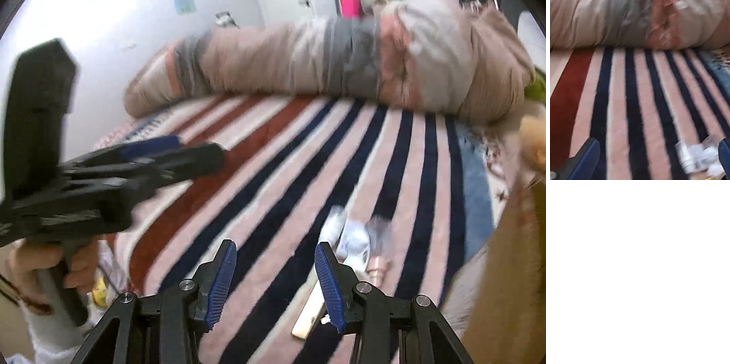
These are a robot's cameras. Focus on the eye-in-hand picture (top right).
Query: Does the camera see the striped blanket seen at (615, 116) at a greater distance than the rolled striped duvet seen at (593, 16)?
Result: no
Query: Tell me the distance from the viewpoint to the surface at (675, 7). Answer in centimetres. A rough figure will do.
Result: 50 centimetres
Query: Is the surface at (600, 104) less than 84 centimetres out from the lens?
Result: yes
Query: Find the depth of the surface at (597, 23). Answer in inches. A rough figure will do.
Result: 19 inches
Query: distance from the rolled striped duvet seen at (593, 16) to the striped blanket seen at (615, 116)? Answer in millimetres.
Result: 312 millimetres
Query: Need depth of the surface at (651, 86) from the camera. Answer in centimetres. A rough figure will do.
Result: 44 centimetres
